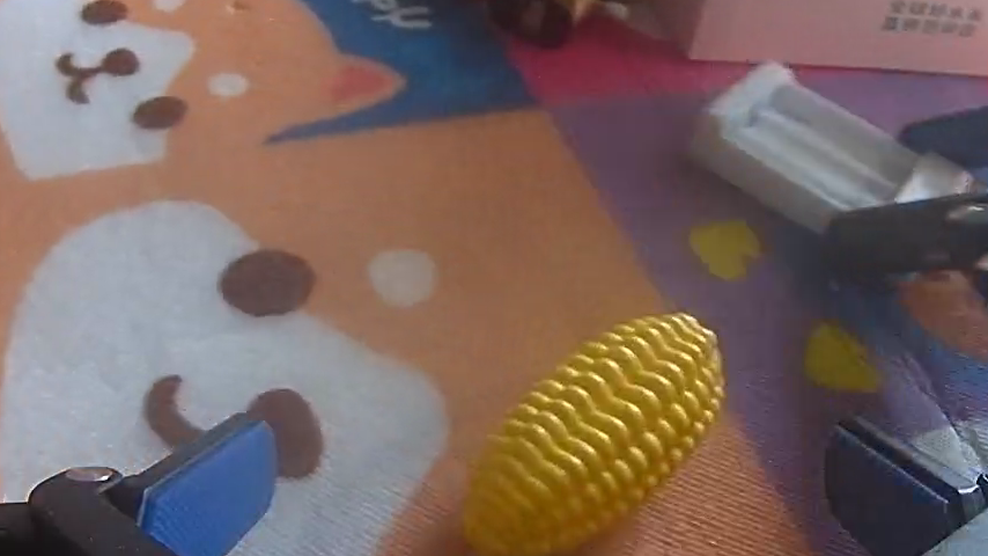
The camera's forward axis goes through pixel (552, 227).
<question>Where would the corn toy be in the camera's coordinate system (x forward, y right, z up)? Give x, y, z in centimeters.</question>
<answer>(15.4, 1.0, -4.1)</answer>
